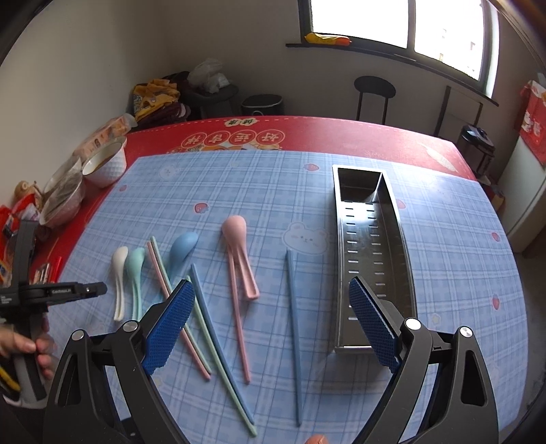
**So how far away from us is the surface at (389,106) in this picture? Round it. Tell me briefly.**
Looks like 100 cm.

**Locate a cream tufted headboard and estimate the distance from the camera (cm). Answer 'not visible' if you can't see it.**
not visible

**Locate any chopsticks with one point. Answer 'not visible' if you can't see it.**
(293,307)

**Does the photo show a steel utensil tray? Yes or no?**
Yes.

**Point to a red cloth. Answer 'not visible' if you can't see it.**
(341,137)

